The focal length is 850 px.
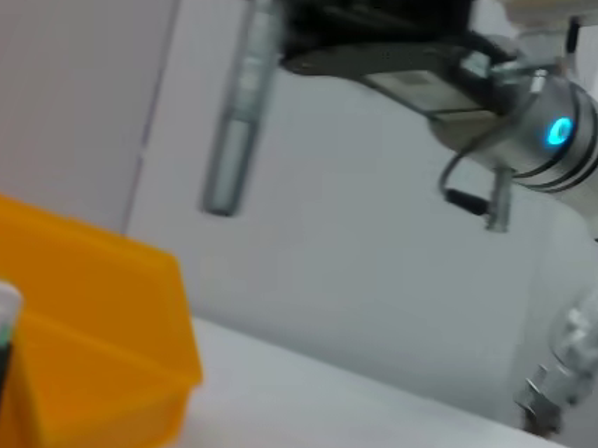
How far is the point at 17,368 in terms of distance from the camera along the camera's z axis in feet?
1.154

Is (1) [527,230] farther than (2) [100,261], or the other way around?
(1) [527,230]

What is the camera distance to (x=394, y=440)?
0.641 meters

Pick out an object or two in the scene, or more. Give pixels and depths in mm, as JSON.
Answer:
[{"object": "orange bin", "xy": [72, 336], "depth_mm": 495}]

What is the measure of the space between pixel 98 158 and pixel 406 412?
353 mm

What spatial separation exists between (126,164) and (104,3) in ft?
0.555

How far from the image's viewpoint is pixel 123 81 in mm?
779

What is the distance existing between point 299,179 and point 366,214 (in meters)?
0.073

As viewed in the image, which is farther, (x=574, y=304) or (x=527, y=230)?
(x=574, y=304)

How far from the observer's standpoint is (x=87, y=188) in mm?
774

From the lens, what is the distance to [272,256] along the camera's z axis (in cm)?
82.6

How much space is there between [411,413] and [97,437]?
37.2cm

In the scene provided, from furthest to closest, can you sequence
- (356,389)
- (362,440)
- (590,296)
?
1. (590,296)
2. (356,389)
3. (362,440)

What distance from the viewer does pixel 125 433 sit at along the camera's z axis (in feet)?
1.384

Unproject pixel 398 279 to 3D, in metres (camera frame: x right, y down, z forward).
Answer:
(0.094, 0.052, 0.802)

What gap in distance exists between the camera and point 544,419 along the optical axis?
6.533 ft

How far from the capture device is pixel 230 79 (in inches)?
32.26

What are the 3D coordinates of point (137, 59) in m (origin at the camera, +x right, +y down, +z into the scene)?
(-0.147, -0.151, 0.790)
